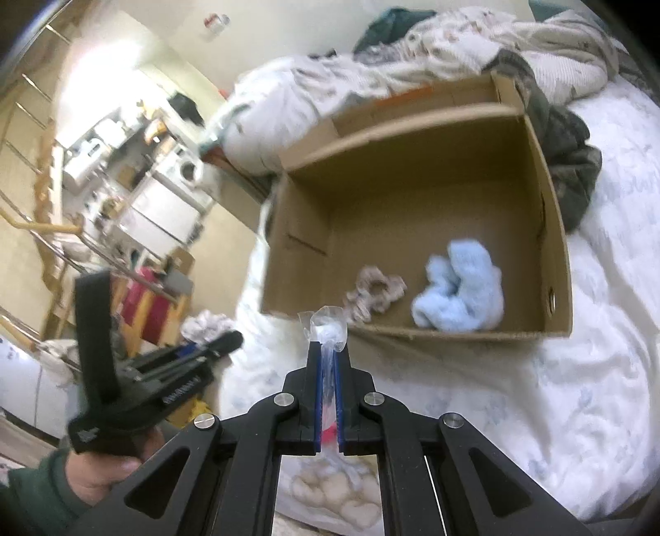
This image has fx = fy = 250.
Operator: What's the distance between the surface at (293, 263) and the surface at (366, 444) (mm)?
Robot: 258
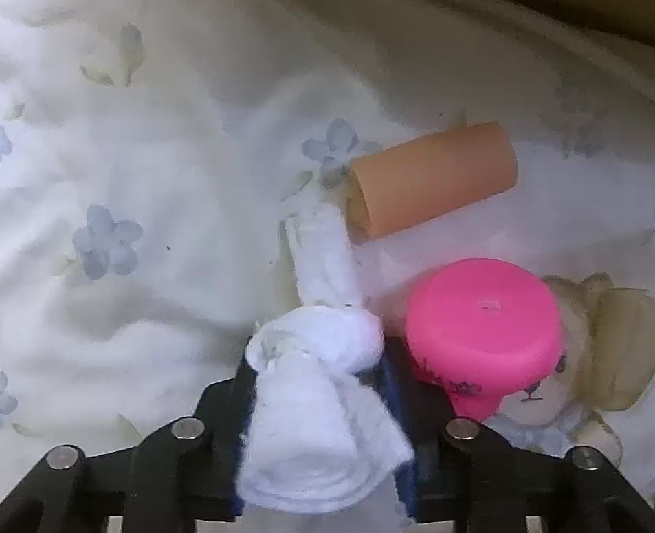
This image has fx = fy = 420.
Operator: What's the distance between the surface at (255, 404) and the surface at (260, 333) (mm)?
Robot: 21
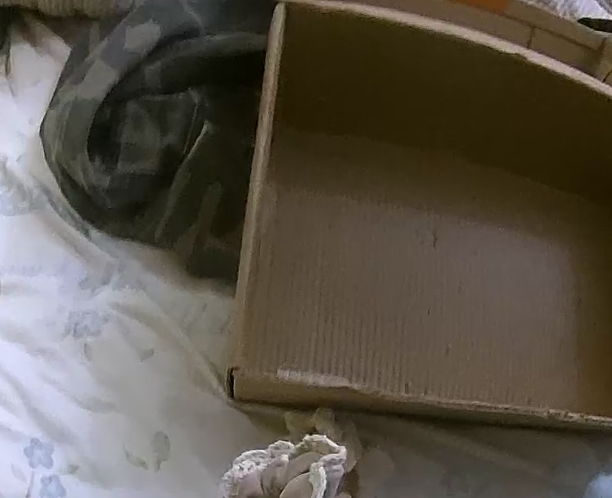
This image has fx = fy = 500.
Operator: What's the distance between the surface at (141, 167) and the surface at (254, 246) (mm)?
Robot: 132
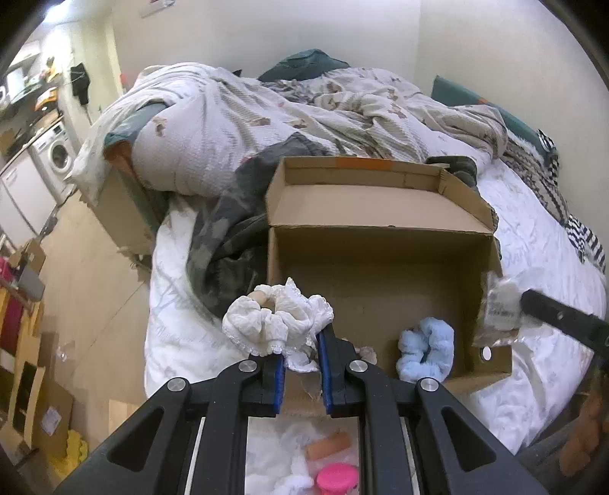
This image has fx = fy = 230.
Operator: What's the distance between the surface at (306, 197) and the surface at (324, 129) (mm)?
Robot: 315
